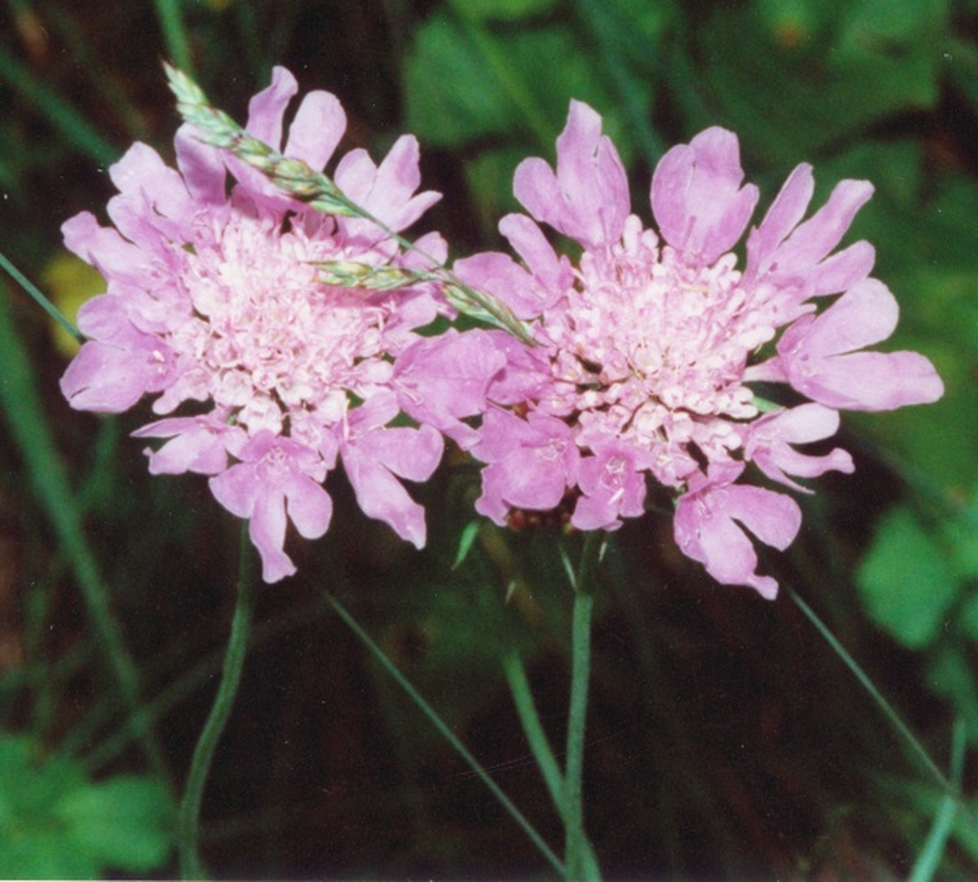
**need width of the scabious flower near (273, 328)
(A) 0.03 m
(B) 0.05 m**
(A) 0.03 m

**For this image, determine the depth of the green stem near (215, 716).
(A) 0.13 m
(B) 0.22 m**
(A) 0.13 m

